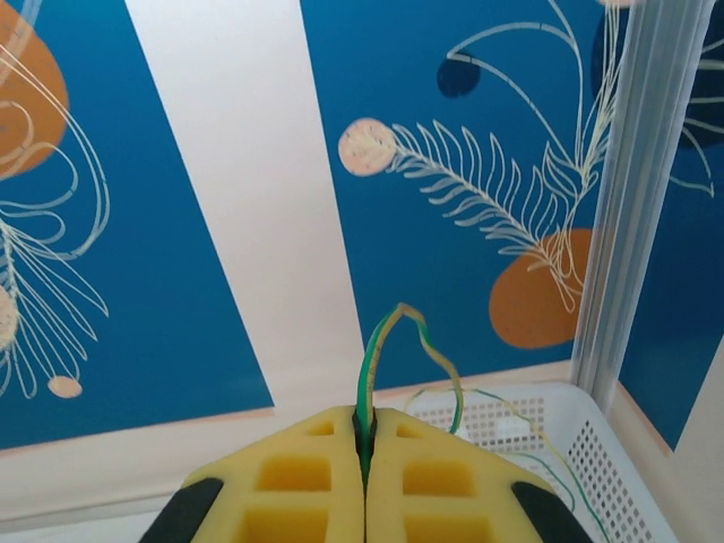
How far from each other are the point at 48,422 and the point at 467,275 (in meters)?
0.533

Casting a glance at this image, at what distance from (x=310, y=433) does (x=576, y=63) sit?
1.293 feet

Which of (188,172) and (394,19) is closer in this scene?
(394,19)

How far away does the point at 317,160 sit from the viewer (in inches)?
15.31

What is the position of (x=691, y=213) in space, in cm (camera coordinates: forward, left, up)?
(36.2, -27.3, 4.8)

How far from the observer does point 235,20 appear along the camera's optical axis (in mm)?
327

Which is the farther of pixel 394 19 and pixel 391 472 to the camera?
pixel 394 19

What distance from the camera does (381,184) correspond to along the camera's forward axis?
406mm

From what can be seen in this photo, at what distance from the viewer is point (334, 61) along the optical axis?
0.347 m

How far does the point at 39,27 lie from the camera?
0.320m

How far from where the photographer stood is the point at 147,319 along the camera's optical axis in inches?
18.41

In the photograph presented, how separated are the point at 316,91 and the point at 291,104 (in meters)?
0.023

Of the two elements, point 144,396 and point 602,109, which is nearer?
point 602,109

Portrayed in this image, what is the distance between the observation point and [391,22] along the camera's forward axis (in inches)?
13.18

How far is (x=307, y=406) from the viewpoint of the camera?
56.1 cm

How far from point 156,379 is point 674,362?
544 millimetres

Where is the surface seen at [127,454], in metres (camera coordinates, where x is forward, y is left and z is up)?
(0.583, 0.308, -0.242)

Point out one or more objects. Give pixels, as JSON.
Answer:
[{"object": "thin green-and-yellow cable", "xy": [379, 341]}]
